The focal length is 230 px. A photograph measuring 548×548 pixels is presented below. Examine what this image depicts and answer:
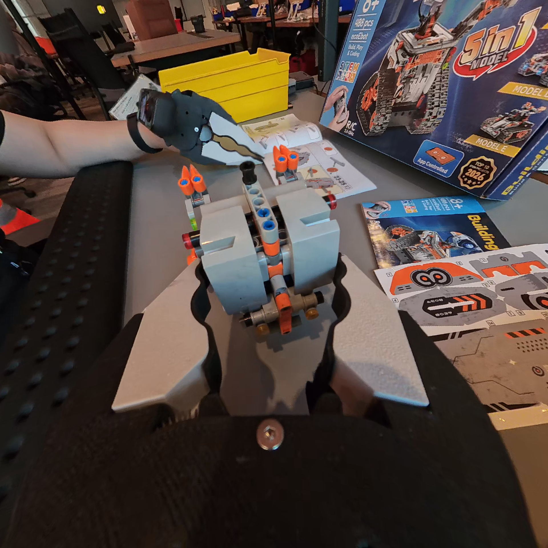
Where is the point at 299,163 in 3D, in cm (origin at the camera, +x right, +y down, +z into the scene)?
(4.2, -18.2, 37.7)

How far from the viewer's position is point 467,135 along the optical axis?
0.791 ft

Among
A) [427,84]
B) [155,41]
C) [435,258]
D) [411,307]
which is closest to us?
[411,307]

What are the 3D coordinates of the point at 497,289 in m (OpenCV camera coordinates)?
(0.187, 0.013, 0.193)

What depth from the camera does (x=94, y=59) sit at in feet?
4.964

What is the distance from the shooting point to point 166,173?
0.433 meters

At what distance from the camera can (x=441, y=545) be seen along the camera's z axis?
0.121ft

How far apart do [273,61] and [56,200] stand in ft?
7.956

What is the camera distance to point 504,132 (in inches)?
8.54

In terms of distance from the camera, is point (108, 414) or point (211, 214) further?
point (211, 214)

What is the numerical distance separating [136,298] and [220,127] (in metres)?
0.284

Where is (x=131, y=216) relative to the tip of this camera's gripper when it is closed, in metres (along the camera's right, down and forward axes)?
(-0.215, -0.075, 0.197)

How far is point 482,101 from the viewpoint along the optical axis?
0.746 feet

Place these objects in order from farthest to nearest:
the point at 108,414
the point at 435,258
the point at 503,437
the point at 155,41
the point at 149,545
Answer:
the point at 155,41
the point at 435,258
the point at 503,437
the point at 108,414
the point at 149,545

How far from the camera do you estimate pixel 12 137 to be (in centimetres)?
36.5

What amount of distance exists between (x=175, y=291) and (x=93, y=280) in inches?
7.82

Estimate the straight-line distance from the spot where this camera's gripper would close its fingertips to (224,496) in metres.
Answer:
0.124

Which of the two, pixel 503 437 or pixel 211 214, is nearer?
pixel 211 214

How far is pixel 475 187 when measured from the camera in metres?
0.241

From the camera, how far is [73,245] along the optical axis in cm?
28.3

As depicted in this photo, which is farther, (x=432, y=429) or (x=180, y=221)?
(x=180, y=221)

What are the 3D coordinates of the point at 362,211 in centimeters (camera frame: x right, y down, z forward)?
(10.9, -7.7, 28.3)

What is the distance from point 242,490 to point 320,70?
3.095 feet

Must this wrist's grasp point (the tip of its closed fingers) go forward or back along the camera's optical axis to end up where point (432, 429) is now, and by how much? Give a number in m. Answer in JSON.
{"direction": "back", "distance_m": 0.099}

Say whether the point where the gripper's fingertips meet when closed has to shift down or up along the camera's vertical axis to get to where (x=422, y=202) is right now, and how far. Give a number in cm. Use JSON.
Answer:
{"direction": "up", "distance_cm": 7.1}

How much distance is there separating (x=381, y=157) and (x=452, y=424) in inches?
15.87

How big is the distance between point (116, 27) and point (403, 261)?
779.6 centimetres
